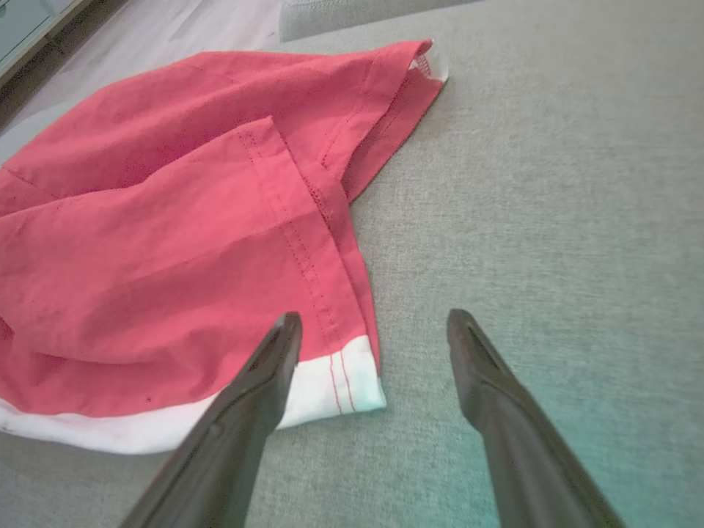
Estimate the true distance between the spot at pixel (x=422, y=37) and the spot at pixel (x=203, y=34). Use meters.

about 1.595 m

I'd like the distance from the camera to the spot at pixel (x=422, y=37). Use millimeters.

about 271 mm

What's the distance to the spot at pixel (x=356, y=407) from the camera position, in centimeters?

about 13.1 cm

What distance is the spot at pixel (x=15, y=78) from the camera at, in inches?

about 73.4 in

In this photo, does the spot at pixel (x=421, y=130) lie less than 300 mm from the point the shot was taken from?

yes

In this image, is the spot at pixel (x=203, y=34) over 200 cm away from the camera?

no

